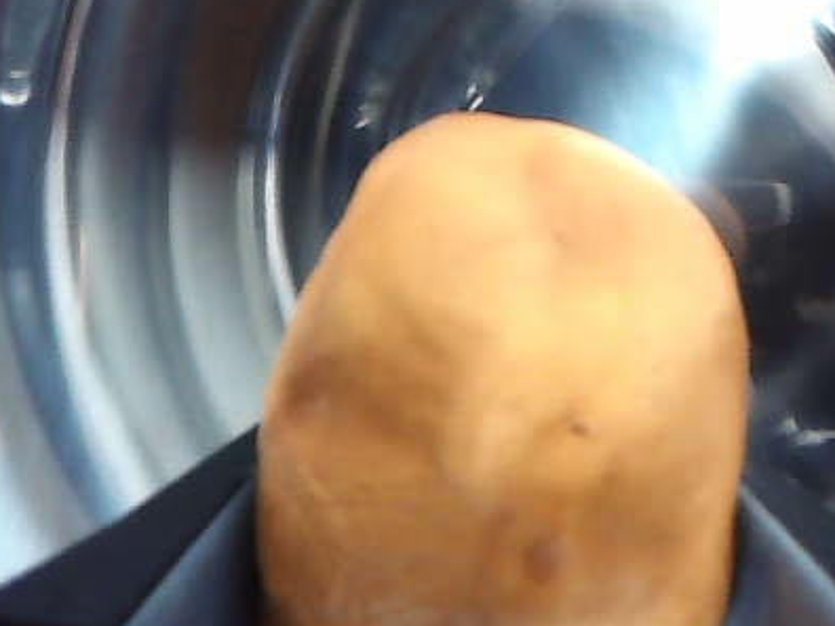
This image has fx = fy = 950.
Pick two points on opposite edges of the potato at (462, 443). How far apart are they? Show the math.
True span ≈ 5.1 cm
Edge pixels: (261, 432), (743, 460)
Apparent span = √((743 - 261)² + (460 - 432)²) = 483 px
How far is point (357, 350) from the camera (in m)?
0.089
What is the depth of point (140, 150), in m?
0.211
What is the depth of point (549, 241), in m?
0.092
